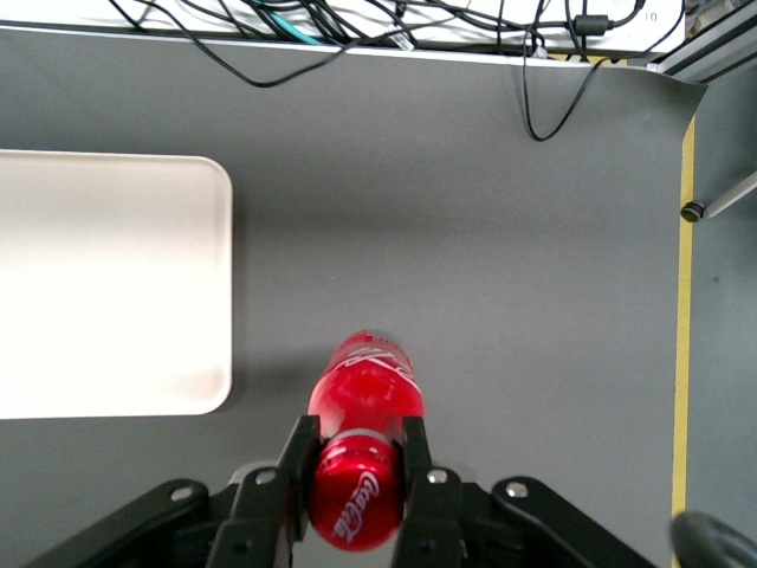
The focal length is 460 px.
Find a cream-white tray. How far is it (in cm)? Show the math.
Position in the image: (112, 284)
Edges: (116, 154), (116, 415)
Apparent size = 415 - 154 = 261 px
True size ~ 26.8 cm
Depth = focal length * true size / apparent size = 460 * 26.8 / 261 = 47.2 cm
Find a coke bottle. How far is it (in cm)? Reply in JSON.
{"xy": [366, 386], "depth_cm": 17.4}
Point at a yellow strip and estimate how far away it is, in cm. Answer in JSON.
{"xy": [679, 355], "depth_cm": 54.4}
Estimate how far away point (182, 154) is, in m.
0.470
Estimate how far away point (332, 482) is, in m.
0.122
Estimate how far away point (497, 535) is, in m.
0.095
